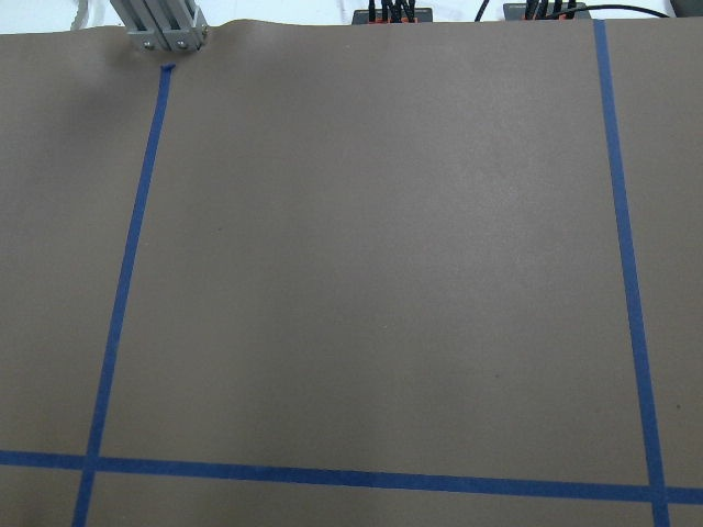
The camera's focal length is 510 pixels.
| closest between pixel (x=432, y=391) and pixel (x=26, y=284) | Pixel (x=432, y=391) |
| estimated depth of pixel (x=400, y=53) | 471mm |
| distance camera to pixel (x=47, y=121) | 477mm |
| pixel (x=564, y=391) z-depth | 359mm |
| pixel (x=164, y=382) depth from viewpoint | 385mm |
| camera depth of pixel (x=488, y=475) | 345mm |
